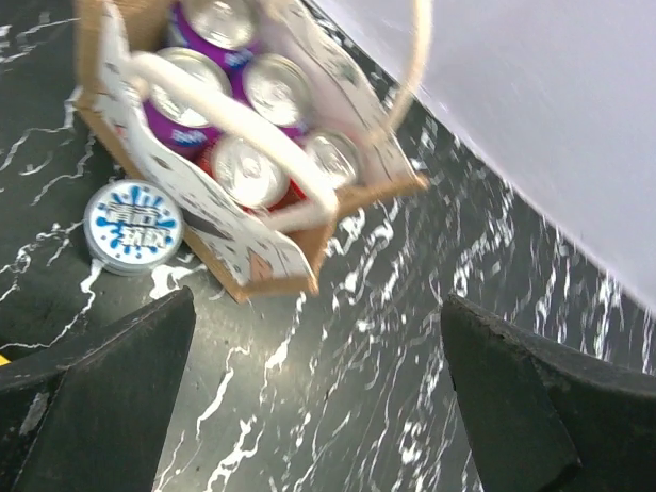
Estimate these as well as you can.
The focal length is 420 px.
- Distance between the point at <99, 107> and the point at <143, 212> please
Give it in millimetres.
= 108
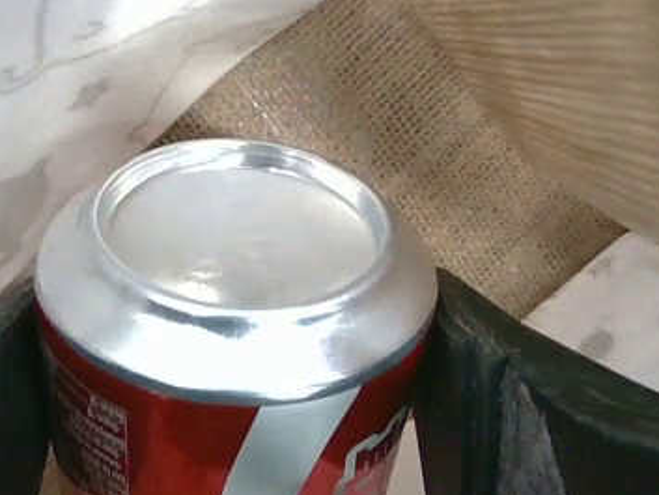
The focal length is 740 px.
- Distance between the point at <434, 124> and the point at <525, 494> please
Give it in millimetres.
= 129
